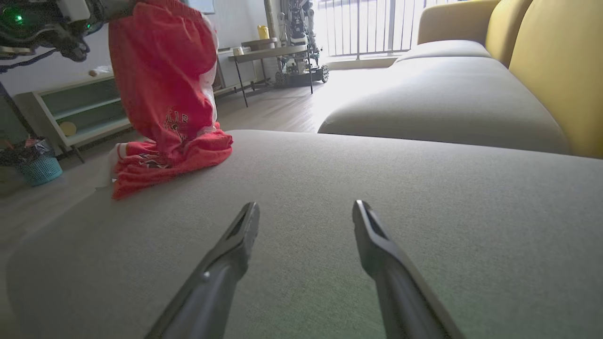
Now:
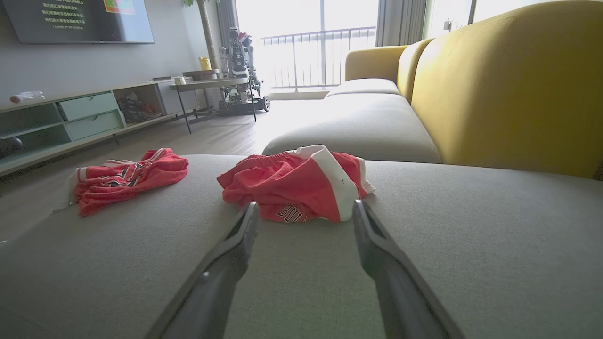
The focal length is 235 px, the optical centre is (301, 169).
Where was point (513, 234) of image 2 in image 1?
out of view
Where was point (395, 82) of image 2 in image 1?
[483, 43]
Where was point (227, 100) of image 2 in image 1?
[284, 71]
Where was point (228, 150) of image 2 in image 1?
[282, 124]
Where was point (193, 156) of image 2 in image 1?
[241, 132]
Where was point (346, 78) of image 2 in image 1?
[419, 41]
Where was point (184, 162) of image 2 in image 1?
[228, 139]
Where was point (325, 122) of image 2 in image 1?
[399, 91]
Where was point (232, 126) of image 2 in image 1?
[288, 99]
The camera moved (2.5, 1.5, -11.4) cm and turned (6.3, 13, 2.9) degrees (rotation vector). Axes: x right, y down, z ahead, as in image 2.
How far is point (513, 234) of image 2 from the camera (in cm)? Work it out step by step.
Same point in image 1: out of view, so can't triangulate
Depth by eye ~ 27.0 cm
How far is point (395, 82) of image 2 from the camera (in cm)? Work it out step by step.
Same point in image 1: (483, 43)
Lens distortion: too large to triangulate
Depth by eye ~ 241.9 cm
